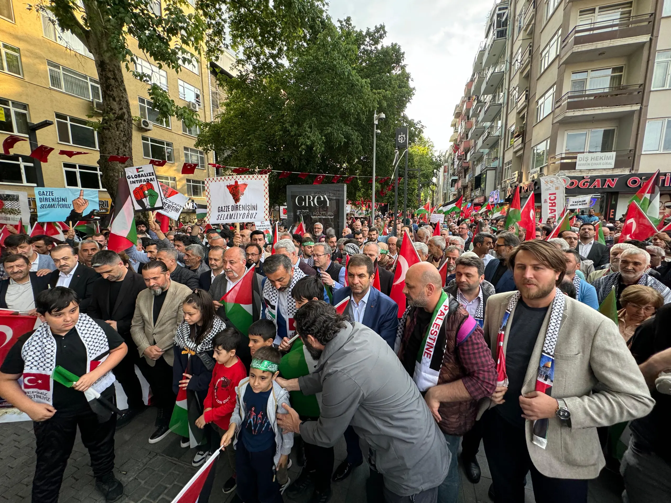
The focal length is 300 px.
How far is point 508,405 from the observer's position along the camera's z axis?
2012 mm

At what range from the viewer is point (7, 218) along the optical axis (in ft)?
23.4

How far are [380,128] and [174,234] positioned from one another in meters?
15.7

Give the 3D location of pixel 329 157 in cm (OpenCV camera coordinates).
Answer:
(-36, -609, 1938)

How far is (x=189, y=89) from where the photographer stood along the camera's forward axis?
26.4m

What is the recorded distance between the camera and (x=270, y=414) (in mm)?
2293

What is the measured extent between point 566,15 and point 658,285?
22455mm

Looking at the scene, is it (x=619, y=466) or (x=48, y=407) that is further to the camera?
(x=619, y=466)

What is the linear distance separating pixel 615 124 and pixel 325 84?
1747 cm

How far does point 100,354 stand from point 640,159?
2420 cm

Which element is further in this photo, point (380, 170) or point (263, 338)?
point (380, 170)

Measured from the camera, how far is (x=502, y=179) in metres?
29.0

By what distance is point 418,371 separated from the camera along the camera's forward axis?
207cm

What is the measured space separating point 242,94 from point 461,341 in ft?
64.2

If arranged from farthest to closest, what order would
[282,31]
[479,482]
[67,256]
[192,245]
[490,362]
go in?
[282,31] → [192,245] → [67,256] → [479,482] → [490,362]

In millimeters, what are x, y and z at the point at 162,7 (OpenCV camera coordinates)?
(-12858, -18161, 22281)

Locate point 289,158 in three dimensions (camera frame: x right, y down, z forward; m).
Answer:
(-2.69, -5.50, 17.64)

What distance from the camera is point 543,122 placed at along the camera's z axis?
20562 millimetres

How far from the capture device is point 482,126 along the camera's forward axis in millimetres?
38594

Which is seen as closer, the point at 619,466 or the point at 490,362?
the point at 490,362

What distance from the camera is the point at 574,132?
1853 cm

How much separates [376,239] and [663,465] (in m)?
6.52

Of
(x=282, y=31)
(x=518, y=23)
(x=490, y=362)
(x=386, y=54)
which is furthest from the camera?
(x=518, y=23)
